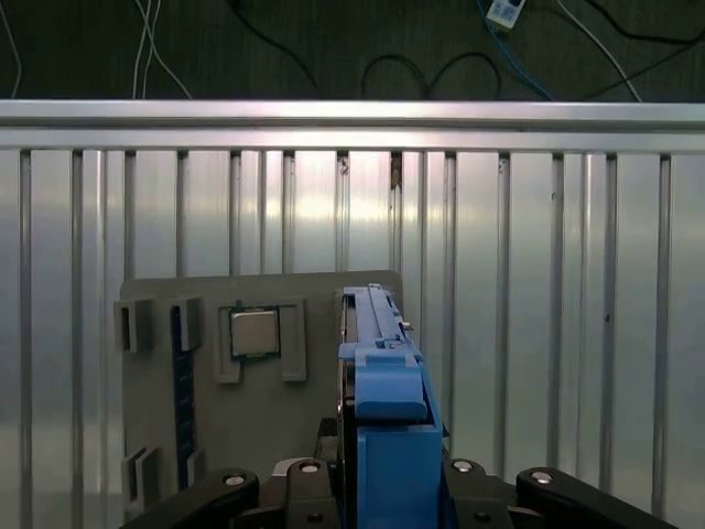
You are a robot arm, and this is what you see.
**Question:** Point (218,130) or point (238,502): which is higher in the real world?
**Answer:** Point (238,502)

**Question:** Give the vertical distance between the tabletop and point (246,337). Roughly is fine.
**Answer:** 20 millimeters

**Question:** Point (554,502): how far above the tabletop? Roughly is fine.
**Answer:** 222 millimeters

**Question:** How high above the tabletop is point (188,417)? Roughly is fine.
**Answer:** 19 millimeters

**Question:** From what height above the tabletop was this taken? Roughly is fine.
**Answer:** 326 millimeters

